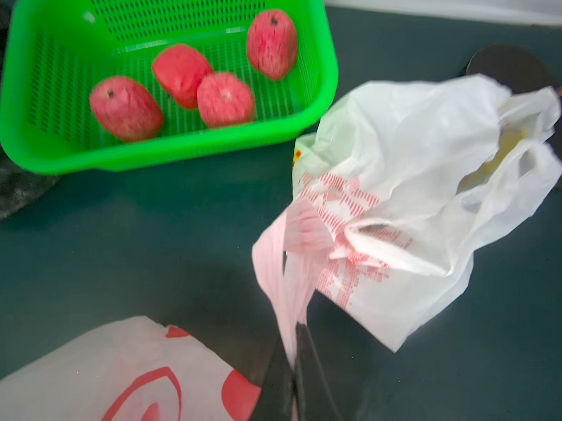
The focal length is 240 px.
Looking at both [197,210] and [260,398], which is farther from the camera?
[197,210]

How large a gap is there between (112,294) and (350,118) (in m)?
0.368

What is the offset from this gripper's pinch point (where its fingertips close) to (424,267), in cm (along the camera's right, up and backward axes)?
(14.5, -0.4, -14.5)

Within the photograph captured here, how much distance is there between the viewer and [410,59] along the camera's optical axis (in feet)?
1.274

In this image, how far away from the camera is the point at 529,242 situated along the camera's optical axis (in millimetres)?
312

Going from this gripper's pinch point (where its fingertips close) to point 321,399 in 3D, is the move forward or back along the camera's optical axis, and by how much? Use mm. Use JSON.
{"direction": "back", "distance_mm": 32}

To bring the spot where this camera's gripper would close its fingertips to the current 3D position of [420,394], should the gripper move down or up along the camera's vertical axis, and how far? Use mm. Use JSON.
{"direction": "down", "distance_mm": 151}

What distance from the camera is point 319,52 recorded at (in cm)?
27.7

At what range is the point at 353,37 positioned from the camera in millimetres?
402

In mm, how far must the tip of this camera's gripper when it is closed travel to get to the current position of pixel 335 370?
240

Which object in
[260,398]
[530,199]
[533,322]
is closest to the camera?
[260,398]

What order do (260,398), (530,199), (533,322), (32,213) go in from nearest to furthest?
(260,398)
(530,199)
(533,322)
(32,213)

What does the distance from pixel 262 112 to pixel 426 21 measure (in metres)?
0.330

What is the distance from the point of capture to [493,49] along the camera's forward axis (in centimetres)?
37.0

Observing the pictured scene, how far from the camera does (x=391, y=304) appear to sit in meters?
0.244

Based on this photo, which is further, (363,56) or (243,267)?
(363,56)

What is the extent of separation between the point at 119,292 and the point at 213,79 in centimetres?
28.6

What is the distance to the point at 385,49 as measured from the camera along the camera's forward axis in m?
0.394

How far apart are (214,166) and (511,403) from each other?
460 mm

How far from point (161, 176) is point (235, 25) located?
0.865 feet

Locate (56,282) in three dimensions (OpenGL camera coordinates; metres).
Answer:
(-0.304, -0.090, -0.319)

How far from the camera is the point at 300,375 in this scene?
71mm

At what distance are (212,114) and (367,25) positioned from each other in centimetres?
32.1

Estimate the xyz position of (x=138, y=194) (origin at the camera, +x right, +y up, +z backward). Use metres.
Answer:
(-0.207, 0.022, -0.344)

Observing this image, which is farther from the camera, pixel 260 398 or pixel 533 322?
pixel 533 322

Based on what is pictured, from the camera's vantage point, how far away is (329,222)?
0.837ft

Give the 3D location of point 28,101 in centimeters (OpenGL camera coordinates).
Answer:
(-28.2, 11.4, -26.4)
